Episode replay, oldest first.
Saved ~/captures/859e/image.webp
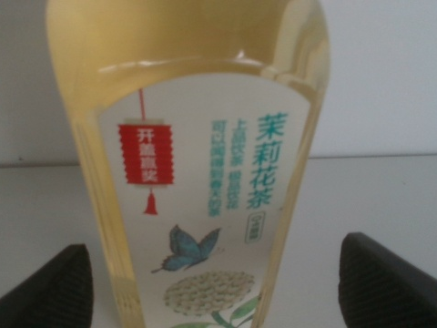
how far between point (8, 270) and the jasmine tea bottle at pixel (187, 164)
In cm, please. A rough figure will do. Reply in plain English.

Straight line: 14 cm.

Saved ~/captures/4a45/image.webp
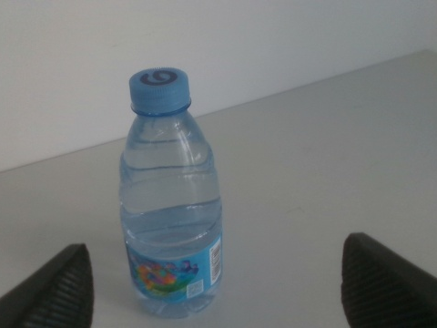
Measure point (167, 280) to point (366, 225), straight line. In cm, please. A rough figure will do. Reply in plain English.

The distance is about 19 cm.

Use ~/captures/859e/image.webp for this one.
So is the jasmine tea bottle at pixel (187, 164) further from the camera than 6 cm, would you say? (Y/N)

Y

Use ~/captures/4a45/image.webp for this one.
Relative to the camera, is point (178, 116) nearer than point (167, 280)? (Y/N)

Y

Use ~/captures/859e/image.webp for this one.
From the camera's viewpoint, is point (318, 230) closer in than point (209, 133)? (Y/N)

N

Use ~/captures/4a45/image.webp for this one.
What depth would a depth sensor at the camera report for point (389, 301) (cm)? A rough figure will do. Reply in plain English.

Maybe 9 cm.

